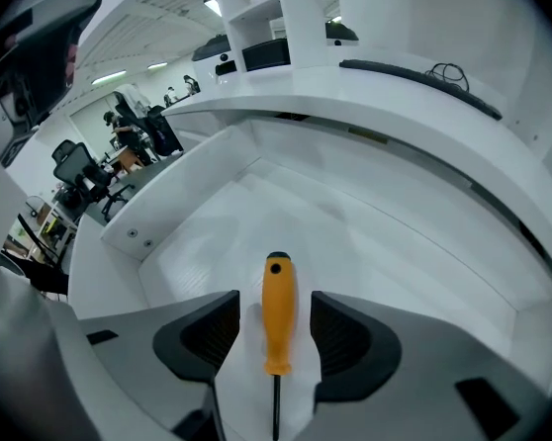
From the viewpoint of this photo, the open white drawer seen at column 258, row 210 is 22.1 cm away.
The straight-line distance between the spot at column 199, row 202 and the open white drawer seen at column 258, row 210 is 11.0 cm.
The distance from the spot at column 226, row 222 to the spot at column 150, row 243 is 13.8 cm.
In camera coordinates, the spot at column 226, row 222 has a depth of 21.8 cm.
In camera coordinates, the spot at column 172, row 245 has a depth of 21.1 cm.
